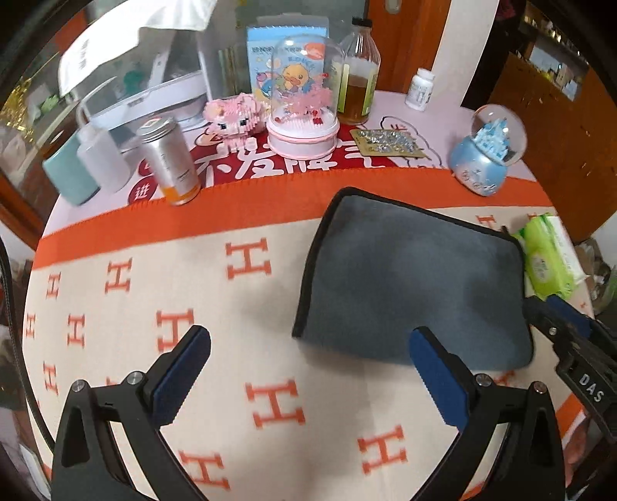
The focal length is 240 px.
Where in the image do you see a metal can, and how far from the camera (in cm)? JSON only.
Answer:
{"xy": [170, 162], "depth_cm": 22.1}

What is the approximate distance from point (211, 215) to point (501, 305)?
37.5cm

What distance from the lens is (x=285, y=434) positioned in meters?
0.172

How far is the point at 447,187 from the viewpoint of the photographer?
310 mm

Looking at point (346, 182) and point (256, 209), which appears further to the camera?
point (346, 182)

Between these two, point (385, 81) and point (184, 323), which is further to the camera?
point (385, 81)

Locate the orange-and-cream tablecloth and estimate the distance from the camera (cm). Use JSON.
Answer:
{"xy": [231, 308], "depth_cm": 22.1}

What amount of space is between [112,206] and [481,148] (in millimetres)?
573

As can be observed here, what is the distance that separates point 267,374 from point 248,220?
16.7cm

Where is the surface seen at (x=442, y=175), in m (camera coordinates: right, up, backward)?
(0.220, 0.139, -0.322)

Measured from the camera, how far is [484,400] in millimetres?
53

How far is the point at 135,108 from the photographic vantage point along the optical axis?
25.0 cm

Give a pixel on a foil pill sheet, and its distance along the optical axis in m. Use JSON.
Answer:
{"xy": [390, 143], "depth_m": 0.342}

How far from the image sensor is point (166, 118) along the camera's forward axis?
0.628ft

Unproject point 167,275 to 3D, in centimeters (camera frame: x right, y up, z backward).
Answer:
(-15.5, -1.6, -23.2)

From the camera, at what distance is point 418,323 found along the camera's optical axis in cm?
20.7

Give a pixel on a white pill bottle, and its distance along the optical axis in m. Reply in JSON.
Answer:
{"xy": [419, 89], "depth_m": 0.373}

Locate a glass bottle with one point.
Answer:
(357,89)

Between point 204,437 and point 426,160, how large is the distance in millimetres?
479

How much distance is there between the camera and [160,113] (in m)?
0.290

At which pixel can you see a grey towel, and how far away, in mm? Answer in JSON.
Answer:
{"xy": [409, 278], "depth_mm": 230}

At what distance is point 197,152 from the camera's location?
324 mm

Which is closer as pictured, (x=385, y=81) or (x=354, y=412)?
(x=354, y=412)
